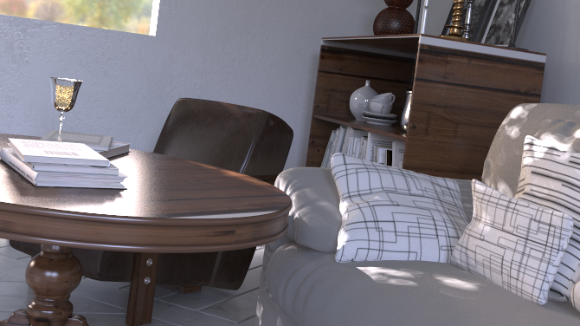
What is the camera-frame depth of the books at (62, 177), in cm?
133.5
